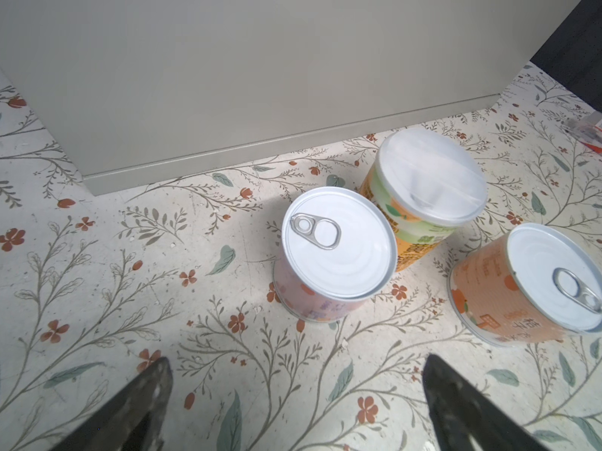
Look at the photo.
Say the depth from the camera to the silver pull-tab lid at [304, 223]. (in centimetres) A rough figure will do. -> 16cm
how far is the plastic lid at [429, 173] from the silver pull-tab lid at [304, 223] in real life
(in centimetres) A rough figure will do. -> 8cm
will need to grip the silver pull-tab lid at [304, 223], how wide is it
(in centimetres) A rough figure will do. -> 2cm
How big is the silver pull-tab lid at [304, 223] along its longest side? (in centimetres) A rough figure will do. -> 3cm
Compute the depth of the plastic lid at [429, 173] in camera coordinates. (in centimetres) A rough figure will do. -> 16cm
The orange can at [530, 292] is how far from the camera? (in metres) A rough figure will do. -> 0.16m
